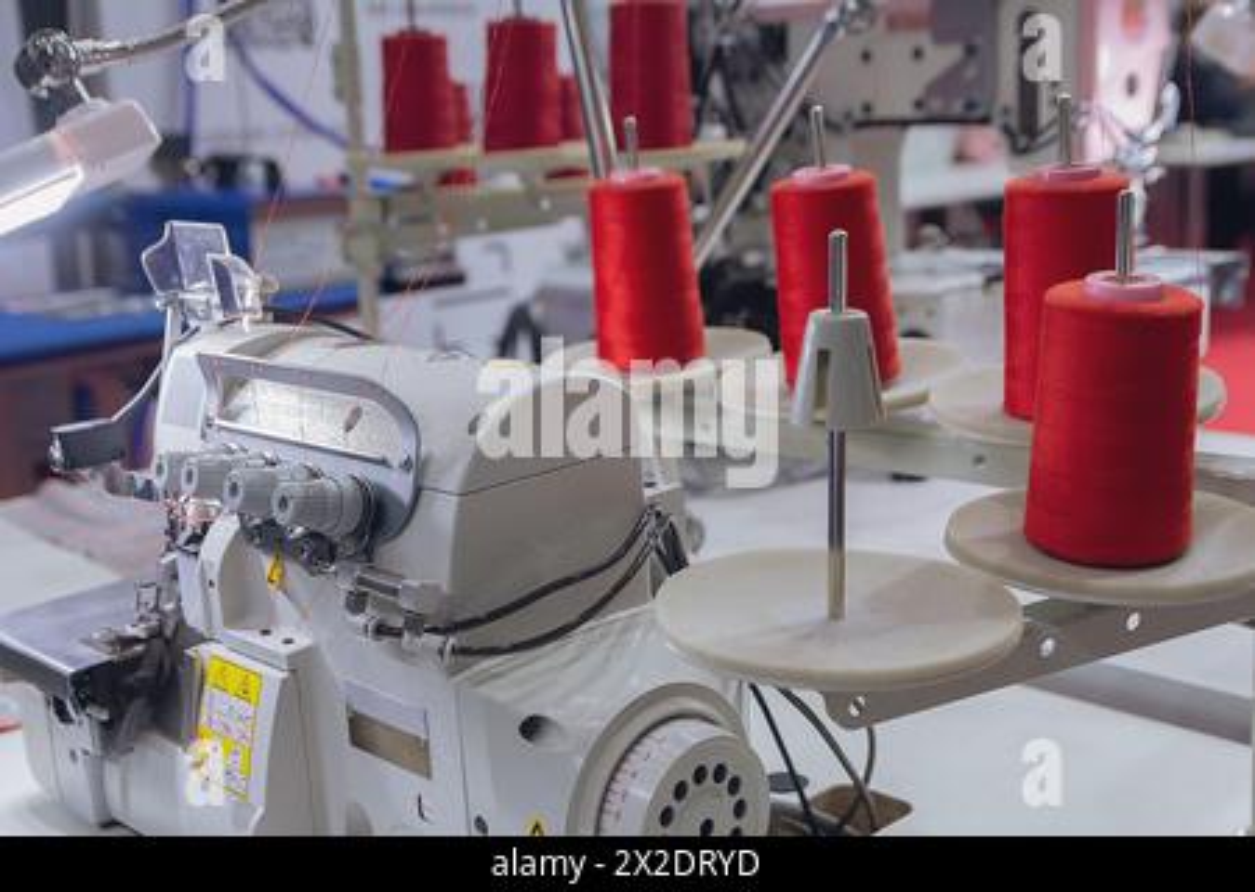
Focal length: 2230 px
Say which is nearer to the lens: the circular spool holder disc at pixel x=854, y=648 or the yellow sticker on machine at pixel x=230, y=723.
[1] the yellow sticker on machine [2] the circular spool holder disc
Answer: 2
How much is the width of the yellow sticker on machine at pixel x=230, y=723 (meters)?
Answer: 0.025 meters
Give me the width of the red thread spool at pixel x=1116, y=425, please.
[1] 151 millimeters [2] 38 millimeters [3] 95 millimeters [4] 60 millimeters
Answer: 4
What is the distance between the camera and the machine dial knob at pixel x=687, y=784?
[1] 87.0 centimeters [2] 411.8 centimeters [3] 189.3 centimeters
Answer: 1
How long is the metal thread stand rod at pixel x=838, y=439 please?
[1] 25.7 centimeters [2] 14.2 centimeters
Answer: 2
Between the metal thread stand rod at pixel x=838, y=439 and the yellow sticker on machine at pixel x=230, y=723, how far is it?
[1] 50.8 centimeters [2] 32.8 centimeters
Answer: 2
